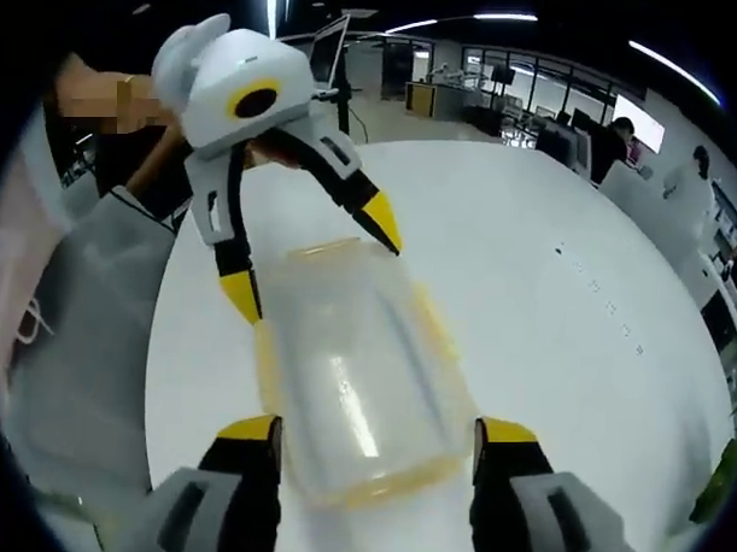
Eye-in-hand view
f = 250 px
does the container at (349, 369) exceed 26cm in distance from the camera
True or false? false
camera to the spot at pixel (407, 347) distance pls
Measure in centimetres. 21.7cm
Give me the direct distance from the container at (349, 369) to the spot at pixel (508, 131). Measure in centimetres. 489.4cm
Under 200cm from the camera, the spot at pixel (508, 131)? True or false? false
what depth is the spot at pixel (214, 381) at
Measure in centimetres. 19.4cm
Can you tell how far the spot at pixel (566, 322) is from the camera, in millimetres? 232mm
